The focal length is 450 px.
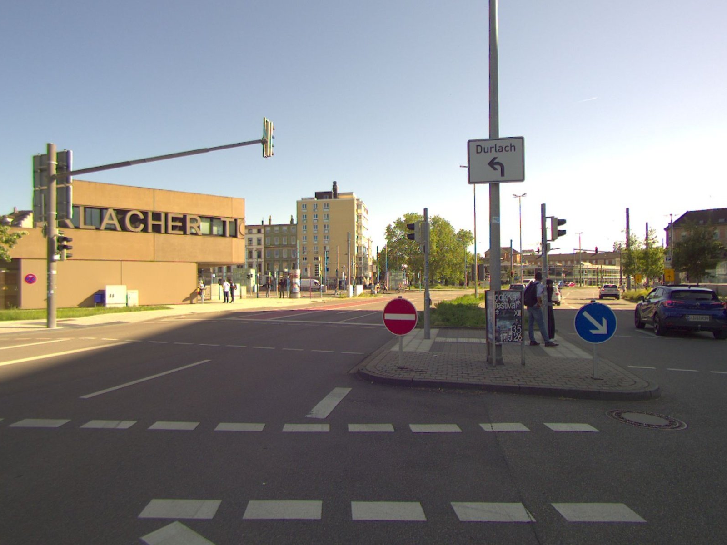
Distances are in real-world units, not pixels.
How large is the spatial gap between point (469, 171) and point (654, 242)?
38928mm

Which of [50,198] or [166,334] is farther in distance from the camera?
[50,198]

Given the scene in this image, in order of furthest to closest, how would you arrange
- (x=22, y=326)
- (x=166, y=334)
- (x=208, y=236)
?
(x=208, y=236)
(x=22, y=326)
(x=166, y=334)

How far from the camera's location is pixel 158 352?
880 centimetres

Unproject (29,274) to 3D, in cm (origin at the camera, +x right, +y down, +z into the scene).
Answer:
(-1925, 14, 2502)

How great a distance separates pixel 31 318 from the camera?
16.6 m

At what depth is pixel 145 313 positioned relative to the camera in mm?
19111

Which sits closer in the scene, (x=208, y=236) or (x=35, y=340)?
(x=35, y=340)

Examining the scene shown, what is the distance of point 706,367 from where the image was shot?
27.7 feet

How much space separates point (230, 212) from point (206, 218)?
1.78 m

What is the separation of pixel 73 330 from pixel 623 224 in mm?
62117

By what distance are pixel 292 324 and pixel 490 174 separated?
9057mm

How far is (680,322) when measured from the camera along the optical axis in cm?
1365

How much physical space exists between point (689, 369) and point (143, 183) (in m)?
29.9

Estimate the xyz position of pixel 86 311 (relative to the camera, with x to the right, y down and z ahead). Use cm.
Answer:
(-1246, 168, 1962)

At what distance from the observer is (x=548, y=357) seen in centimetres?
832

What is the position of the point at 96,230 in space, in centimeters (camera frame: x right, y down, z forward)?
(-1664, -248, 2723)

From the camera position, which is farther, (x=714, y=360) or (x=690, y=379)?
(x=714, y=360)

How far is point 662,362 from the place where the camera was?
8930mm

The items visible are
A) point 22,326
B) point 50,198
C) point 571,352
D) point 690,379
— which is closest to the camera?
point 690,379

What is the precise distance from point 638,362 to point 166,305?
22238mm

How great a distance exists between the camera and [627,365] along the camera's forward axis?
841 cm

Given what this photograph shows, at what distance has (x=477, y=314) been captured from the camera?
17.8 m
